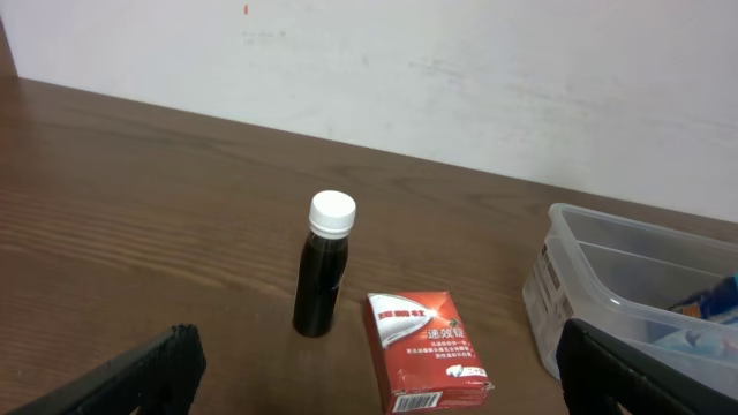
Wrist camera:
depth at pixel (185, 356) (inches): 3.5
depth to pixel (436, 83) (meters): 0.540
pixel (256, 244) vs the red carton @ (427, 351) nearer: red carton @ (427, 351)
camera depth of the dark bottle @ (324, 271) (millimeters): 256
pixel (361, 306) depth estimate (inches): 13.0
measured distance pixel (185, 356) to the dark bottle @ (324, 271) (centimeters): 16.9
